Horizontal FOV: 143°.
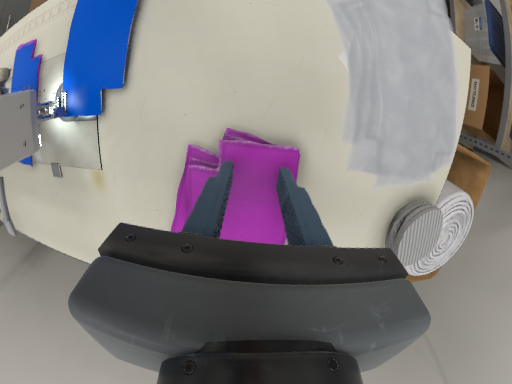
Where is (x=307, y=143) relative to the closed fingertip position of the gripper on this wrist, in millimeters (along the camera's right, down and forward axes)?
(60, -39, 19)

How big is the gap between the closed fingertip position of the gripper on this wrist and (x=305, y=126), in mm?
80

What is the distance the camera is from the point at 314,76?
0.630ft

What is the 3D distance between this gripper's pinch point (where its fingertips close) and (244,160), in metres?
0.023

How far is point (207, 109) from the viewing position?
20.8 centimetres

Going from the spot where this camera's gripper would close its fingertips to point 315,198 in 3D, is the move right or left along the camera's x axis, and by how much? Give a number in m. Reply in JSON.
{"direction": "right", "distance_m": 0.078}

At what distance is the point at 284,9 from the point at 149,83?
0.565 feet

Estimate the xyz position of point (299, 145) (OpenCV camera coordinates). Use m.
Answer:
(0.050, -0.053, 0.227)

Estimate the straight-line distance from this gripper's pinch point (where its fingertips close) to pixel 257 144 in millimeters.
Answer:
33

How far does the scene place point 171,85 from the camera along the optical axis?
194 millimetres

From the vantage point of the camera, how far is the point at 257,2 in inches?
6.03

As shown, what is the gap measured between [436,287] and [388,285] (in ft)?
6.091

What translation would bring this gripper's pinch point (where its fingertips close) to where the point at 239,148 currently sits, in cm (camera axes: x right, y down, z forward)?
(-1.7, -2.9, 0.4)

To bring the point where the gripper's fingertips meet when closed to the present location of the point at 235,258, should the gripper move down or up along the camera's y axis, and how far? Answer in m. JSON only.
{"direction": "down", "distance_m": 0.041}

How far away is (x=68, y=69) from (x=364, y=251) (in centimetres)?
36.7

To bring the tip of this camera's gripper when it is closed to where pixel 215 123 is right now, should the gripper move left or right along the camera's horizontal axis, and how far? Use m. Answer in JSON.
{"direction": "left", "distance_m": 0.044}

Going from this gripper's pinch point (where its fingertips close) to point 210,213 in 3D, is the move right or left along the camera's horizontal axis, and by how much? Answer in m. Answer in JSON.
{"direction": "left", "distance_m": 0.025}

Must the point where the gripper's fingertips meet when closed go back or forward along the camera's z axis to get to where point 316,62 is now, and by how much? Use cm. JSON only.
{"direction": "back", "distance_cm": 2.3}

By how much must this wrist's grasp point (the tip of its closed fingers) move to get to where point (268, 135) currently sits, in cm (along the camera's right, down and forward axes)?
(1.5, -4.6, 1.5)

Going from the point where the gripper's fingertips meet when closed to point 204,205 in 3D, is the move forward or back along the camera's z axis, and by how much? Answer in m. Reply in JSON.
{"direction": "back", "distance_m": 0.089}
